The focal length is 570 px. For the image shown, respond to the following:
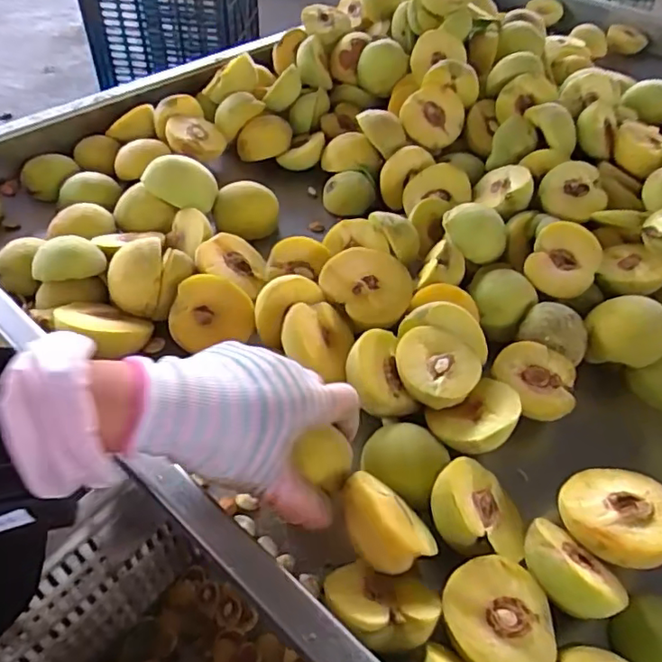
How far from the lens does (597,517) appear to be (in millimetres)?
350

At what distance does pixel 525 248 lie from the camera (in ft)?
1.713

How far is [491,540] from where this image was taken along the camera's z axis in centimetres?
33.8

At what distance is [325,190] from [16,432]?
0.434 meters

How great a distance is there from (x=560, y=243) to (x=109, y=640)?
639 mm

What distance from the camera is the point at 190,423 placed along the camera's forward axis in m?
0.292

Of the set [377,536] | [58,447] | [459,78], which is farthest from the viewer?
[459,78]

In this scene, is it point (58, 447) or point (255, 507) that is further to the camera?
point (255, 507)

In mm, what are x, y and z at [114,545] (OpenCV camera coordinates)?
(-211, 208, 554)

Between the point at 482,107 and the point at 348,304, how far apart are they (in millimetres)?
322

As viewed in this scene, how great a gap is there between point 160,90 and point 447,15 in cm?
35.7

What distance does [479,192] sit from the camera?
582mm

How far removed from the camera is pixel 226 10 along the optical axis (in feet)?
3.874

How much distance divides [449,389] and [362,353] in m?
0.068

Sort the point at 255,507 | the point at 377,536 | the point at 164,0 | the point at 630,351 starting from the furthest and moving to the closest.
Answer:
the point at 164,0, the point at 630,351, the point at 255,507, the point at 377,536

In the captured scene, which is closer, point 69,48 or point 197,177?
point 197,177

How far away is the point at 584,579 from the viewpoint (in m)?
0.315

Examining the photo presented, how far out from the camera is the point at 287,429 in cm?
32.1

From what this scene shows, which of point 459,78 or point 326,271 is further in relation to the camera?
point 459,78

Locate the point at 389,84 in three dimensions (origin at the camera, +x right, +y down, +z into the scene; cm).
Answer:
(7.0, -29.8, 68.9)

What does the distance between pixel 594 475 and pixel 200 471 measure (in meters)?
0.257

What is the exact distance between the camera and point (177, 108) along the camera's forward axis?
64.9cm

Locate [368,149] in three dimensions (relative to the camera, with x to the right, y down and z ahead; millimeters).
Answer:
(41, -197, 619)
